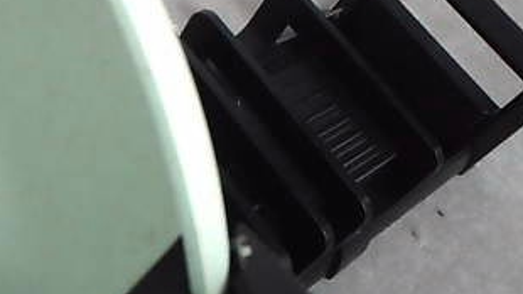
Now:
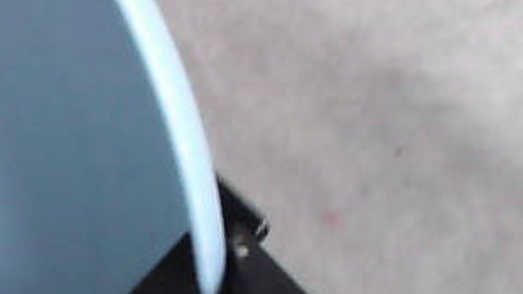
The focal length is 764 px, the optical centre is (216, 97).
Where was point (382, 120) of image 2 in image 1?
out of view
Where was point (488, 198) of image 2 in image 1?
out of view
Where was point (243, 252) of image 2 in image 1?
on the gripper
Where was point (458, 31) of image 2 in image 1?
out of view
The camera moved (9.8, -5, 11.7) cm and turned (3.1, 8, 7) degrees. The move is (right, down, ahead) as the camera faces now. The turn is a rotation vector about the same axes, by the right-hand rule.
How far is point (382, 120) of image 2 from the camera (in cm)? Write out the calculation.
Same point in image 1: out of view, so can't triangulate
Depth ~ 48.1 cm
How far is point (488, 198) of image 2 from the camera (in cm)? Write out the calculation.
Same point in image 1: out of view, so can't triangulate
Depth ~ 47.2 cm
